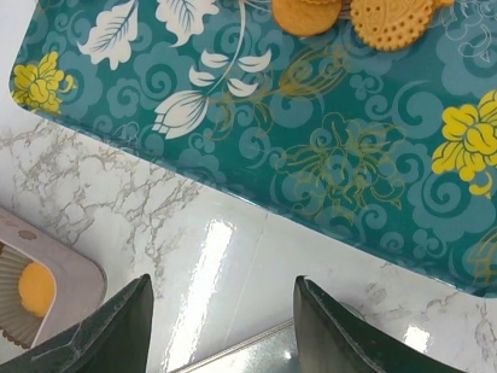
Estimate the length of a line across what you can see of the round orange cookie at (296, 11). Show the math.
Physical size ≈ 4.0 cm
Endpoints: (271, 5), (334, 21)
Size in pixels = √((334 − 271)² + (21 − 5)²) = 65 px
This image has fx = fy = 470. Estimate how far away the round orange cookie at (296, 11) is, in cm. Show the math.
Depth = focal length × physical size / size in pixels = 470 × 4.0 / 65 = 28.9 cm
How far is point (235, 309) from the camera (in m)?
0.315
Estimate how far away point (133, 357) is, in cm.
12.0
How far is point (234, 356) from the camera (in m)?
0.312
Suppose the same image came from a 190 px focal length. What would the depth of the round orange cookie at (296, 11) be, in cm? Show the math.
Depth = focal length × physical size / size in pixels = 190 × 4.0 / 65 = 11.7 cm
